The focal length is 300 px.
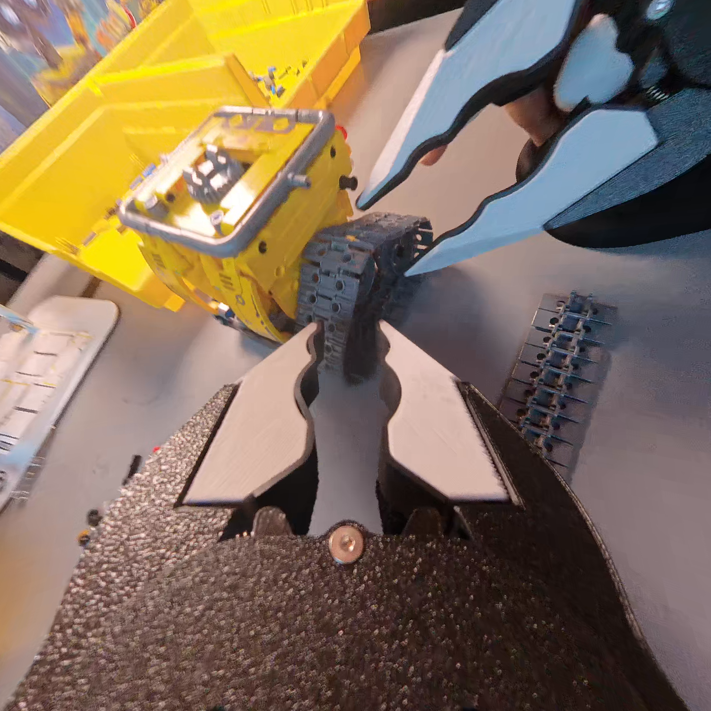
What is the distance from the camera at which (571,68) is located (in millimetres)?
122

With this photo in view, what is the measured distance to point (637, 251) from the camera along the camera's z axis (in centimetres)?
18.6

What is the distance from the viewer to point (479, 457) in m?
0.072

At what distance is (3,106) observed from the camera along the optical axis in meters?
0.366

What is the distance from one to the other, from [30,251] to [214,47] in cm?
264.1

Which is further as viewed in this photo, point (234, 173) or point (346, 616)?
point (234, 173)

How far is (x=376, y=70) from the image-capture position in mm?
375

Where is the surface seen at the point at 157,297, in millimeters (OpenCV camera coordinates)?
(-173, -51, 262)

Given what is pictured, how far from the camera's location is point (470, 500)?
0.064 m

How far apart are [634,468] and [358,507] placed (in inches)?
5.55

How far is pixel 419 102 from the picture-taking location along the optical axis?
0.122m

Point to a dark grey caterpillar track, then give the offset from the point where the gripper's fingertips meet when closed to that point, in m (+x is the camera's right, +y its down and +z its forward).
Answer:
[338,269], offset (-0.009, -0.030, 0.001)

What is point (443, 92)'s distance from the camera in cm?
11.8

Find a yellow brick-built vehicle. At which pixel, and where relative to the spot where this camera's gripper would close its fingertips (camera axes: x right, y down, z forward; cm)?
(246, 230), offset (-4.6, -3.8, -2.7)

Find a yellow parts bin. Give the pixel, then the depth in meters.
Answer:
[192,77], 0.283 meters

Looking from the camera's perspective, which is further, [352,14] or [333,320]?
[352,14]

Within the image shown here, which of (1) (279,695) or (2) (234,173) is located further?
(2) (234,173)

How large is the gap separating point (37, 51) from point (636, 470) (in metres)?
0.708

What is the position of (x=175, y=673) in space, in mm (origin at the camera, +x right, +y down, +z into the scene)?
(-23, 41, 39)

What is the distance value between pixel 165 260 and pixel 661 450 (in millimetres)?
270

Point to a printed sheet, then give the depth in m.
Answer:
(46, 365), 0.311 m
